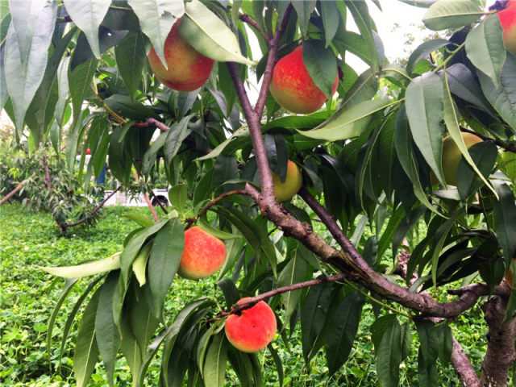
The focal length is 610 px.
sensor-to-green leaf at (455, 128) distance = 65.0 cm
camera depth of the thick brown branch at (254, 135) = 76.6 cm
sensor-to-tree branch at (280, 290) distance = 79.1 cm
